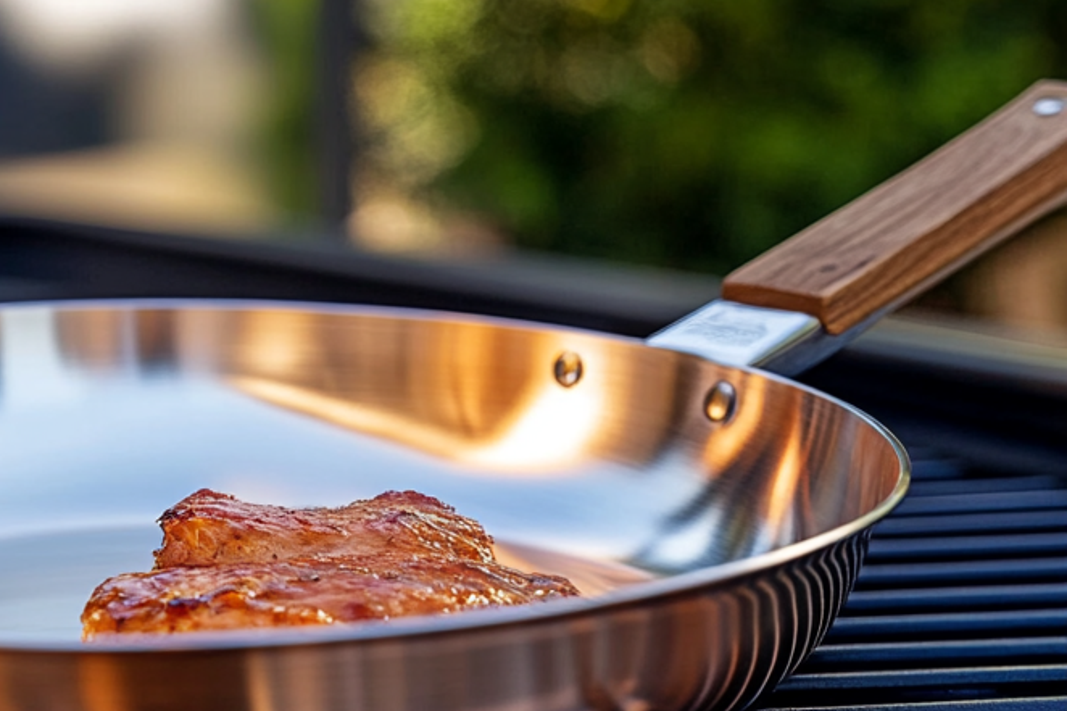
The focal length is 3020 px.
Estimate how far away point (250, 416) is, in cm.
75.2
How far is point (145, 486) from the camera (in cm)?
73.1
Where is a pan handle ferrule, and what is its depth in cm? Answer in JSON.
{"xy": [750, 337], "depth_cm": 68.8}
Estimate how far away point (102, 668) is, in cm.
50.0
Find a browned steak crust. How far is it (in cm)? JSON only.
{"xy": [310, 568], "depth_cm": 59.2}
